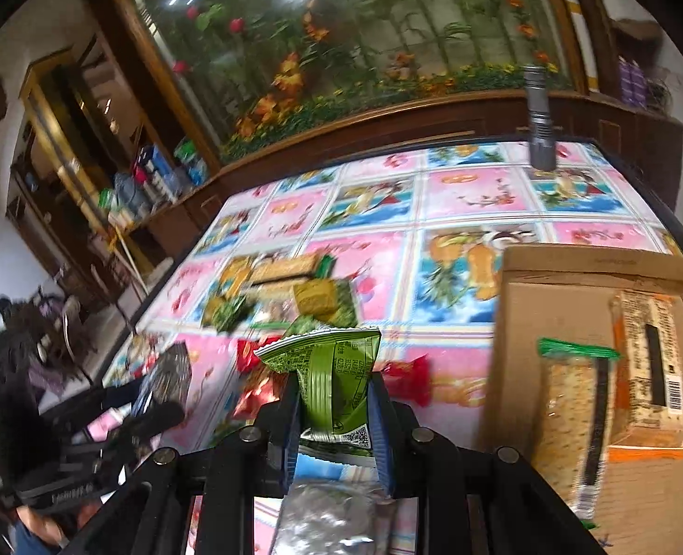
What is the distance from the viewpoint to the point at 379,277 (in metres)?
0.27

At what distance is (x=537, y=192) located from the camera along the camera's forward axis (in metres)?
0.28

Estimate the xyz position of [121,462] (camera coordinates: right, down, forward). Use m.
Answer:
(-0.119, 0.096, 0.095)

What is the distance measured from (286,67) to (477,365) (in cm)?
130.5

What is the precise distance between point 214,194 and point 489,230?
1.46 metres

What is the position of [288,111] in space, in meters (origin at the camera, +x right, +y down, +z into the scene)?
(-0.232, -0.763, 1.138)

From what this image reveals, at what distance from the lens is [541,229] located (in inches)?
9.46

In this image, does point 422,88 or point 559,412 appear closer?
point 559,412

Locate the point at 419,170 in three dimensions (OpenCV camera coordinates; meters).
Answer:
(0.122, -0.168, 0.418)

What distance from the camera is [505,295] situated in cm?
19.2

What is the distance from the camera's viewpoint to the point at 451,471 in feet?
0.19

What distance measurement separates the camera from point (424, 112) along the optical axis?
0.99 metres

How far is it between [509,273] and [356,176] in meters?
0.34

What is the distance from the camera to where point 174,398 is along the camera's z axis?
14.6 cm

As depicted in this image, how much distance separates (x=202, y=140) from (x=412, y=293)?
146.5cm

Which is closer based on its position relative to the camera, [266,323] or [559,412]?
[559,412]

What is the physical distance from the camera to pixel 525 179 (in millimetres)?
314

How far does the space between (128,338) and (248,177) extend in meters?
1.13

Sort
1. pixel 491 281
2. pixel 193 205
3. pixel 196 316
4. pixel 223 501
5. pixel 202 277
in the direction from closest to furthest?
pixel 223 501 < pixel 491 281 < pixel 196 316 < pixel 202 277 < pixel 193 205

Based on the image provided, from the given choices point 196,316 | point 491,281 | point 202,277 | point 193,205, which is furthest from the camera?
point 193,205

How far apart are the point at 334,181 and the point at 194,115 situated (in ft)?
4.01

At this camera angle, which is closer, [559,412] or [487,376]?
[559,412]

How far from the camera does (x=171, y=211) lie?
4.499ft
